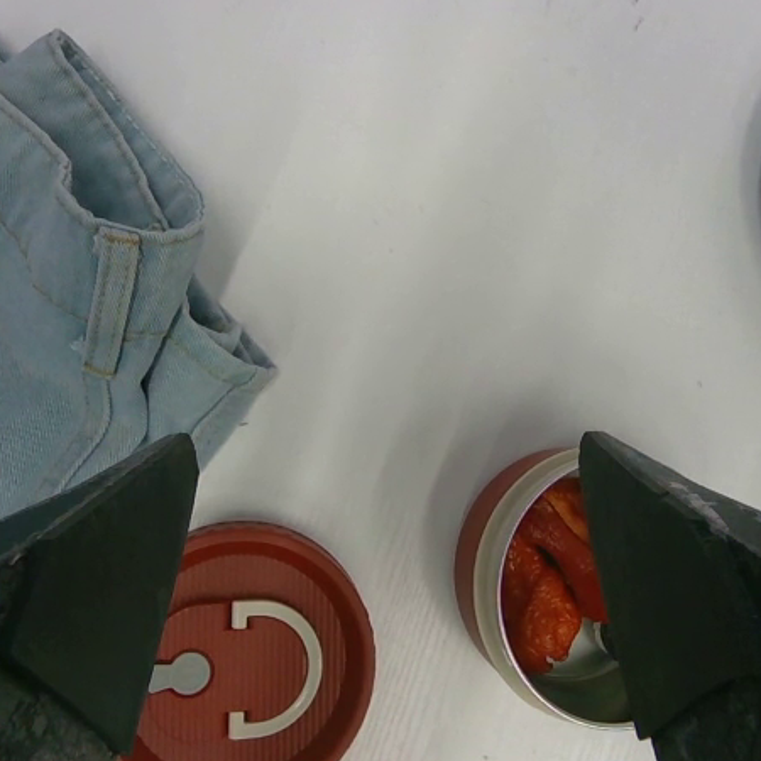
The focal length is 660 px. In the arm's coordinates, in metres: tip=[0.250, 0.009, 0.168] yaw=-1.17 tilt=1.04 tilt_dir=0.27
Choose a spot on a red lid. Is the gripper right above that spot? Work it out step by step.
Red lid: at (266, 667)
Going straight down, the gripper lands at: (314, 455)
Offset right in the image ≈ -0.020 m
Offset up in the image ≈ -0.086 m
Image right, in the arm's axes = (cos(yaw), sin(yaw)) = (cos(-1.17), sin(-1.17)) = (0.390, -0.921)
Image up, in the arm's axes = (-sin(yaw), cos(yaw)) = (0.921, 0.390)
Move = offset right × image right + offset up × image up = -0.020 × (0.390, -0.921) + (-0.086) × (0.921, 0.390) = (-0.087, -0.015) m
New position = tip + move = (0.250, 0.009) + (-0.087, -0.015) = (0.163, -0.006) m
Distance to move = √((-0.087)² + (-0.015)²) = 0.088 m
Lined up (within 0.02 m)? 0.088 ≥ 0.02, so no
